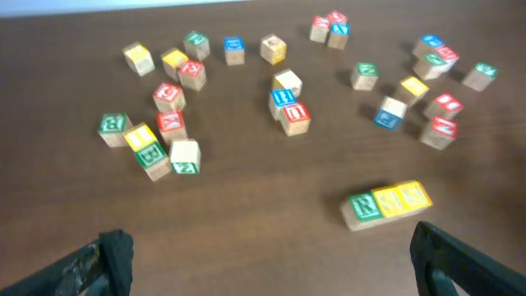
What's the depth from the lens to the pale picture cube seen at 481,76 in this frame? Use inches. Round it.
The camera is 17 inches from the pale picture cube seen at 481,76.

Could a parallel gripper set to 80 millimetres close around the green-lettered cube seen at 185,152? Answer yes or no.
Yes.

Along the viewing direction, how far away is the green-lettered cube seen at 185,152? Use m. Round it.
Somewhere near 0.32 metres.

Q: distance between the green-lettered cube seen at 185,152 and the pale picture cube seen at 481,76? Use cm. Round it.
Best guess: 48 centimetres.

